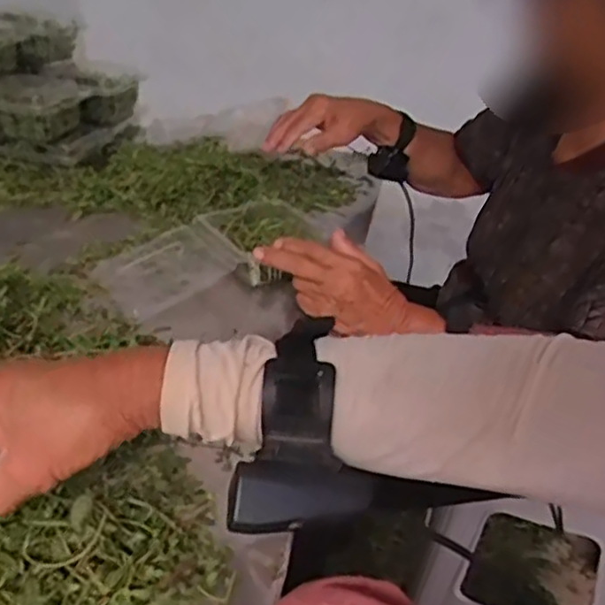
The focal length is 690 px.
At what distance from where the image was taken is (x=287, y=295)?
28.03 inches

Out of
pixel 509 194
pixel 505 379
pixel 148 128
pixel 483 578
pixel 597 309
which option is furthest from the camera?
pixel 483 578

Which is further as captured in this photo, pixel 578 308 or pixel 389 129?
pixel 389 129

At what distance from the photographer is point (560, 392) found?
31.5cm

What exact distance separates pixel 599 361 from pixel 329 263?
0.366 m

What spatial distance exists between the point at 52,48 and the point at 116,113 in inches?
5.14

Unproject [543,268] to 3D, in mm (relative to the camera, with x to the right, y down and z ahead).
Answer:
(276, -39, 779)

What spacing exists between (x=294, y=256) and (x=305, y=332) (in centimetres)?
31.5

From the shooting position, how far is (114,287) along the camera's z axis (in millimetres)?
719

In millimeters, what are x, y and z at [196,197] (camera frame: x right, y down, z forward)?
(-135, -134, 886)

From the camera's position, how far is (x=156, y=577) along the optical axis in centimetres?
40.4

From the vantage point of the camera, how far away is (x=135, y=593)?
38.3 centimetres

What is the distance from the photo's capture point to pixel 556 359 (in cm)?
32.7

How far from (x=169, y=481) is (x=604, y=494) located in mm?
282

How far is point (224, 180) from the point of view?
2.948ft

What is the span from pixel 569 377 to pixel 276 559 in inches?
8.86

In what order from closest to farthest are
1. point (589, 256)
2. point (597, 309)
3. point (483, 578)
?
point (597, 309) → point (589, 256) → point (483, 578)

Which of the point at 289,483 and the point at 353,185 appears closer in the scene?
the point at 289,483

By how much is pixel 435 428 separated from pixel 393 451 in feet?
0.087

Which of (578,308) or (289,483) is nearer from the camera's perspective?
(289,483)

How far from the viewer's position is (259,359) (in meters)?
0.345

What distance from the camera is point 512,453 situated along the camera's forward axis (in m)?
0.329

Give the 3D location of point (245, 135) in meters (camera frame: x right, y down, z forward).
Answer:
(-0.091, -0.267, 1.105)
